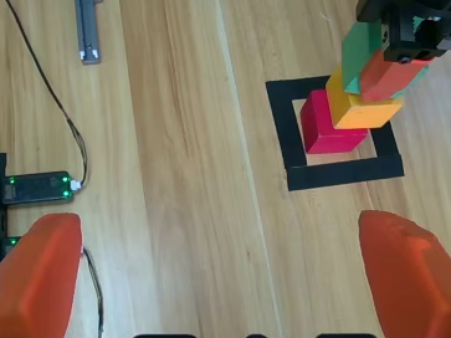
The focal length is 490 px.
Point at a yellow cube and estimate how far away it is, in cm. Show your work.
Pixel: (353, 113)
Edges: (327, 91), (387, 122)
Size in the image = sqrt((387 - 327)^2 + (122 - 91)^2) = 68 px
Real size ≈ 5.0 cm
Depth = focal length * real size / size in the image = 490 * 5.0 / 68 = 36.0 cm
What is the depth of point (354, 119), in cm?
35.7
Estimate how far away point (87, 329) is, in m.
0.37
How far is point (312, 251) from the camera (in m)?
0.40
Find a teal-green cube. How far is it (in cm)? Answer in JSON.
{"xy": [364, 39], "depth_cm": 29.7}
